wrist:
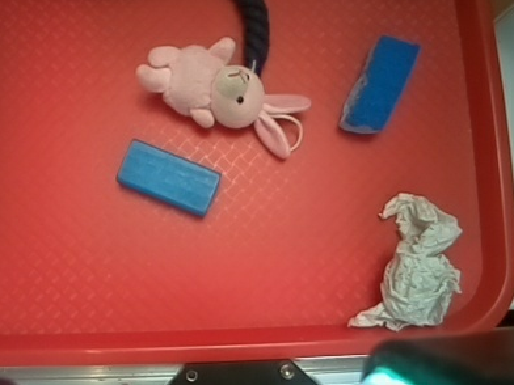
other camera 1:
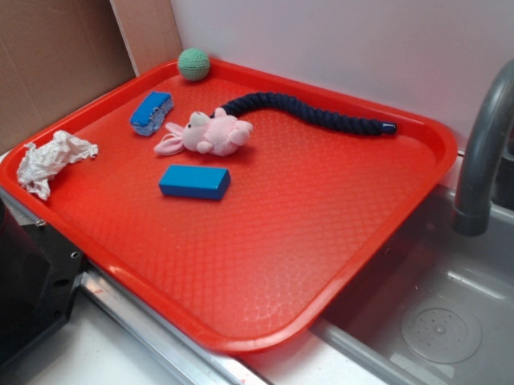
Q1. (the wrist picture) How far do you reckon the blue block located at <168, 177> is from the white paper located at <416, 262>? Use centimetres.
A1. 17.1 cm

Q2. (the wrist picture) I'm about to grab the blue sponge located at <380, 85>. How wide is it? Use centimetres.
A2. 3.1 cm

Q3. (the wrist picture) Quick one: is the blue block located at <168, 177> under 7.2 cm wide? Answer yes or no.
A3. Yes

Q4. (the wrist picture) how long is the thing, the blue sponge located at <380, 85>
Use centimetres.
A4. 7.4 cm

